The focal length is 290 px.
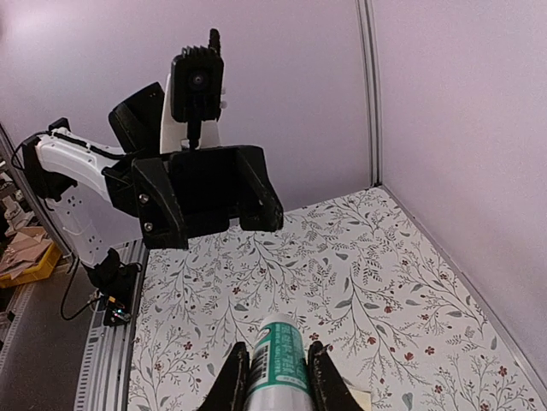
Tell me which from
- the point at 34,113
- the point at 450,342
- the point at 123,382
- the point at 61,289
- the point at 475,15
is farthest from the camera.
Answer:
the point at 61,289

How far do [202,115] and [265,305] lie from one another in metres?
0.463

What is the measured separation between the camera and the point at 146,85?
60.6 cm

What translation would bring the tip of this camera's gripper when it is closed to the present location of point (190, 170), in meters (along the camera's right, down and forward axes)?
(-0.064, -0.077, 0.118)

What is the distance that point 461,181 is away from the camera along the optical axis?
0.484 metres

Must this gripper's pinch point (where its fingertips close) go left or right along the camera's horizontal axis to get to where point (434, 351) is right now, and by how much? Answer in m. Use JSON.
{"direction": "right", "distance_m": 0.275}

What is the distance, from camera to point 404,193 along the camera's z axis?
28.92 inches

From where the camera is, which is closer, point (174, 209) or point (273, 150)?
point (174, 209)

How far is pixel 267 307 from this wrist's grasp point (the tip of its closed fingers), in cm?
49.9

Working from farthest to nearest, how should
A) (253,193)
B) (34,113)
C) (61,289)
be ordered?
(61,289)
(34,113)
(253,193)

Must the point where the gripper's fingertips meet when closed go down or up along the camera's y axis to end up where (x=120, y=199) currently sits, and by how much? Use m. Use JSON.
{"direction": "up", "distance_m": 0.058}

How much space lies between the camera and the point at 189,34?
0.565 m

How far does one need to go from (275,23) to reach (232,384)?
0.701m

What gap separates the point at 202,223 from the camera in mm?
225

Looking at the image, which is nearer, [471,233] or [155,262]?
[471,233]

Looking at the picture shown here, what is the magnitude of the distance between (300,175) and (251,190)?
626 millimetres

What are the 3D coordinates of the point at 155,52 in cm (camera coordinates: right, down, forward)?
(-27.1, -34.5, 56.9)

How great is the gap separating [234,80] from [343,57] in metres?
0.281

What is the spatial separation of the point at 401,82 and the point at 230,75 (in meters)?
0.401

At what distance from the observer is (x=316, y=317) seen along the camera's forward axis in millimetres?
527

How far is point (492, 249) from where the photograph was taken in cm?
42.8

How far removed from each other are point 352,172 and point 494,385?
682mm

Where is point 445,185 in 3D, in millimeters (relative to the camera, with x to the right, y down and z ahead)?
(361, -39, 543)

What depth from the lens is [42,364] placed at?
486mm

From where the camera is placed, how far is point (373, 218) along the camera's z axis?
722 millimetres

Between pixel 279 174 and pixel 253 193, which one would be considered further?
pixel 279 174

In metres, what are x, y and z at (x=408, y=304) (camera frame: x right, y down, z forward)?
(0.258, 0.194, 0.501)
